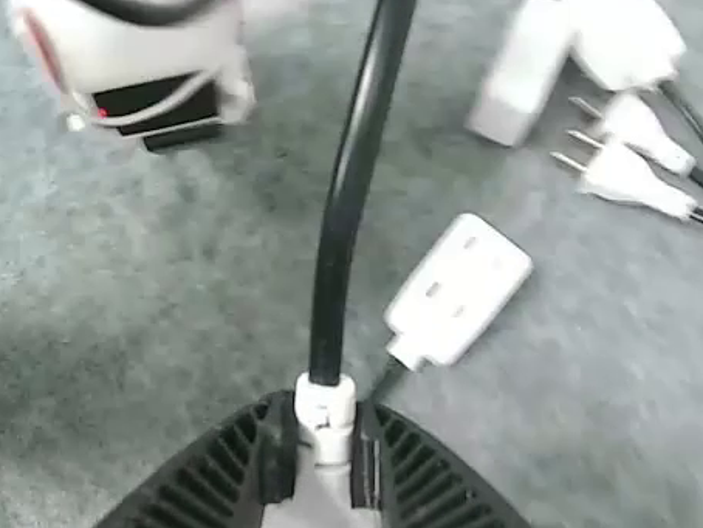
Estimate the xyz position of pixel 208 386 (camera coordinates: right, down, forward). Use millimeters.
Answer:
(-51, 43, 246)

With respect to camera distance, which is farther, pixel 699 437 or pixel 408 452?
pixel 699 437

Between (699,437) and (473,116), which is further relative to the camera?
(473,116)

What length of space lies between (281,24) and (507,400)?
172 millimetres

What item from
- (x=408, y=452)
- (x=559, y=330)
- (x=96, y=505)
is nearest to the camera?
(x=408, y=452)

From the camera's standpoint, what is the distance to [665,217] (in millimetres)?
273

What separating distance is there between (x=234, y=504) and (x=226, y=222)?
174 mm

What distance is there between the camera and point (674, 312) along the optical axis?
262 mm

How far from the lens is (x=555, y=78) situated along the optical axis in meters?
0.29

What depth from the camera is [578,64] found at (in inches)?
11.41

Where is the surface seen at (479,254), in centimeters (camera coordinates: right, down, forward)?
(4.4, -0.3, 24.2)

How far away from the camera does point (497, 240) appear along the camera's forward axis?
24.4cm

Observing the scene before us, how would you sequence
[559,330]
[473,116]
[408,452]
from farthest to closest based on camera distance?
[473,116]
[559,330]
[408,452]

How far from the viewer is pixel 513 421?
0.25 metres

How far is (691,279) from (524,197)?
7.1 cm

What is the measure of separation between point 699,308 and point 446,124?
0.395ft

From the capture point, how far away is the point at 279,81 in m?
0.28

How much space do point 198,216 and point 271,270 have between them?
0.112 feet

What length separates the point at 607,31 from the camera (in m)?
0.26

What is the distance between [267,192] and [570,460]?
0.15 metres

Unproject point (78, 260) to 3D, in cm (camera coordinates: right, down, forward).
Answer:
(-9.9, -0.1, 25.7)

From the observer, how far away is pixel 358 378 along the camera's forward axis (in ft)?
0.82

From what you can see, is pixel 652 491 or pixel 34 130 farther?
pixel 34 130
